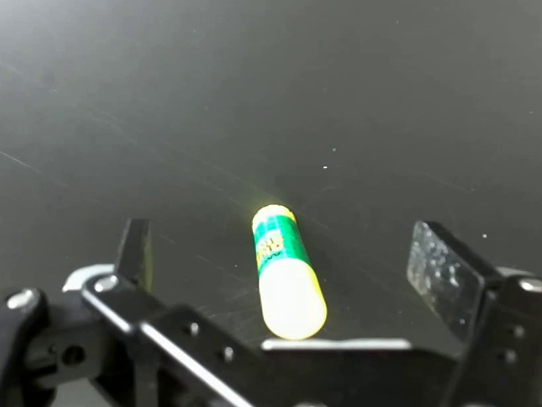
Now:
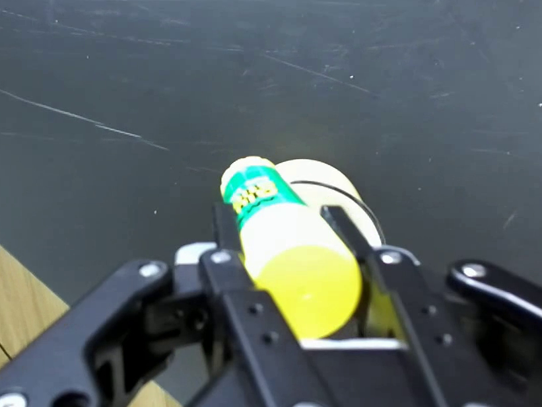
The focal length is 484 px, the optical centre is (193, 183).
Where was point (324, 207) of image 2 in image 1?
moved
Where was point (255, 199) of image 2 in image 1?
moved
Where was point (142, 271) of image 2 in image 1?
on the gripper
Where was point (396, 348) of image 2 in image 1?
on the gripper
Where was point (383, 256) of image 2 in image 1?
on the gripper
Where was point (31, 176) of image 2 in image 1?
out of view
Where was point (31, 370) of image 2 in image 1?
on the gripper
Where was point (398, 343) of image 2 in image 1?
on the gripper
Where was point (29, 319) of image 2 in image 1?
out of view
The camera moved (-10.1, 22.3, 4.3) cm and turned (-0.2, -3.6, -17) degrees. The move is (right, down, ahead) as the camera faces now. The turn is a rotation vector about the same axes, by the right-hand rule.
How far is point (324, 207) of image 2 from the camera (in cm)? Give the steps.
Match in image 1: it moved, so can't triangulate
Depth by eye ≈ 17.0 cm
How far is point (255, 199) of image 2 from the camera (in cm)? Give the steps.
Match in image 1: it moved, so can't triangulate
Depth by eye ≈ 16.2 cm
